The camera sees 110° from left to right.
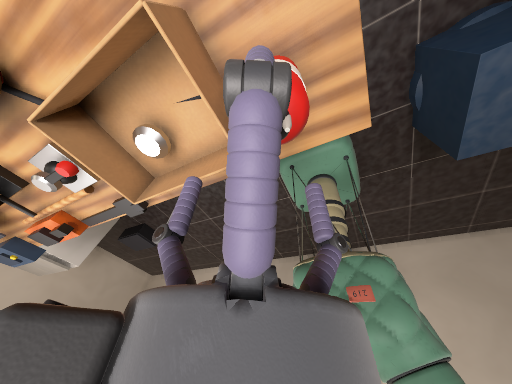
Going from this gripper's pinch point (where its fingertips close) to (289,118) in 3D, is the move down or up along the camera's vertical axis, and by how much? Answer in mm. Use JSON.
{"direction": "up", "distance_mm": 40}

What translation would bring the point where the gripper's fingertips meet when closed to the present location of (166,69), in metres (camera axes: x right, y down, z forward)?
(-0.145, -0.173, 0.161)

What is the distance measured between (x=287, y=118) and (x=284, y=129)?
14 mm

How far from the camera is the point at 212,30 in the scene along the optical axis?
0.26 m

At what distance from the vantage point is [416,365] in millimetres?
405

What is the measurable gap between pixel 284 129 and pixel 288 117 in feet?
0.06

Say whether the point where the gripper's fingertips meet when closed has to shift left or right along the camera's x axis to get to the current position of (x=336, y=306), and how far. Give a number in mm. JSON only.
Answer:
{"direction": "right", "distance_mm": 20}

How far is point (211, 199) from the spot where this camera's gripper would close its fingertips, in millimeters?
1548

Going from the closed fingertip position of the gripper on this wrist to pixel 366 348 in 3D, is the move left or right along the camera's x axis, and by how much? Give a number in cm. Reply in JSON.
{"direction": "right", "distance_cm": 2.8}

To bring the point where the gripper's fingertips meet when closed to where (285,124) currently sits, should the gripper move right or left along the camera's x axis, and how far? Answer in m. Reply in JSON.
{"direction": "right", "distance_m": 0.025}

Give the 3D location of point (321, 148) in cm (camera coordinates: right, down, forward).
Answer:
(35.5, -23.6, 97.4)

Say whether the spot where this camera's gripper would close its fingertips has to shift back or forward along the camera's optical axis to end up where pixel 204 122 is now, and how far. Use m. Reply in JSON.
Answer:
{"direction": "forward", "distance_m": 0.214}

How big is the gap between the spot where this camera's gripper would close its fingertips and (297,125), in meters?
0.08

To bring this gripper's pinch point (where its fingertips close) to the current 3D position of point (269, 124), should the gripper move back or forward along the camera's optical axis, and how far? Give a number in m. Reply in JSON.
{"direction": "back", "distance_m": 0.089}

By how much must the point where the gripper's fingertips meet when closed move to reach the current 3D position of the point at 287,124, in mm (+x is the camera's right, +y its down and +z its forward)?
(27, -31, 20)

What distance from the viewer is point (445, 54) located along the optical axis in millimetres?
654

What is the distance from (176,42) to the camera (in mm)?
205

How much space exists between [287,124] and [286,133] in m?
0.02

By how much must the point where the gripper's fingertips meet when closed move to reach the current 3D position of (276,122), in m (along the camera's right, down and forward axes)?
(0.005, 0.009, -0.088)

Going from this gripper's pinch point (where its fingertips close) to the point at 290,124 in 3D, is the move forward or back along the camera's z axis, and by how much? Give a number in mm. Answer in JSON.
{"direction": "forward", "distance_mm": 21}
